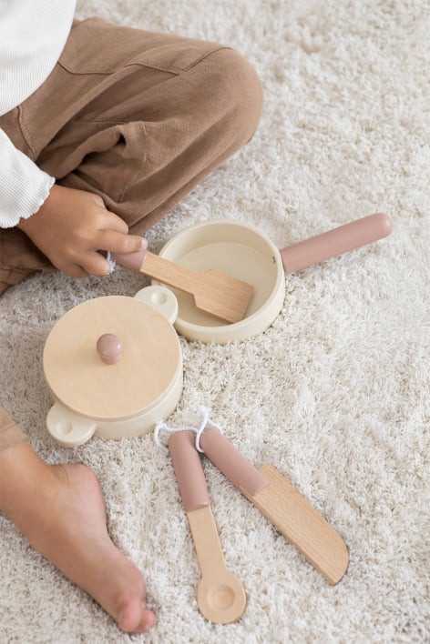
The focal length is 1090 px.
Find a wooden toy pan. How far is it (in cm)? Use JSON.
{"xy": [254, 267], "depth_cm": 91.3}
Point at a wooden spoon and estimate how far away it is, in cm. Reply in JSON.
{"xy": [204, 535], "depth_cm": 78.7}
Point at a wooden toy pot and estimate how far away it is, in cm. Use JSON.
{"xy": [112, 369], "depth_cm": 81.9}
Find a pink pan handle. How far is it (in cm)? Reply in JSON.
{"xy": [335, 242], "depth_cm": 89.6}
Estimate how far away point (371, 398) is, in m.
0.84
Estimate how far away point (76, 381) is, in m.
0.82
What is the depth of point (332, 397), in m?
0.84
